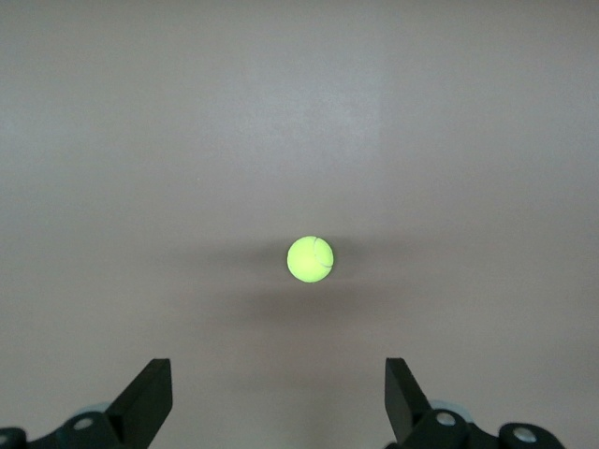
<question>distance camera point (154, 166)
In meters, please. Digits only.</question>
<answer>0.530</answer>
<question>depth from camera for the ball
In meters, please. Digits only.</question>
<answer>0.486</answer>
<question>Estimate how far from the lens point (358, 199) is. In meters, please. Digits only.</question>
<answer>0.534</answer>
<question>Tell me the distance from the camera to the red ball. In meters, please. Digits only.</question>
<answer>Red ball not visible</answer>
